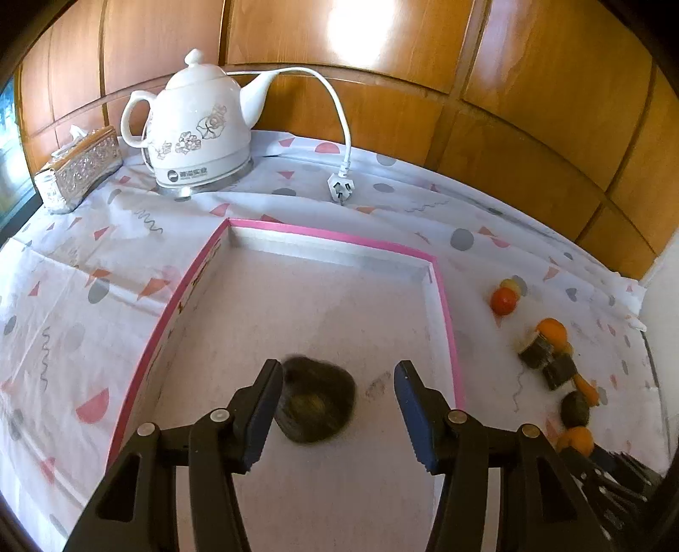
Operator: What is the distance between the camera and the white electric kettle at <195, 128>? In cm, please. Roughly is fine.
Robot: 22 cm
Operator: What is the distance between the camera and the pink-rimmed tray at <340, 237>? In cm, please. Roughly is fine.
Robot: 21 cm
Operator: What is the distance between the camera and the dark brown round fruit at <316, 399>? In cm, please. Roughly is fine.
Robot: 12 cm
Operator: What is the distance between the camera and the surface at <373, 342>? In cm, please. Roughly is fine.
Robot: 18 cm
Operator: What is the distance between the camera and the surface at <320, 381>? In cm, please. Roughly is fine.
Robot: 13 cm
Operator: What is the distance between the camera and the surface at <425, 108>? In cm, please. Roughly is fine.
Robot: 30 cm
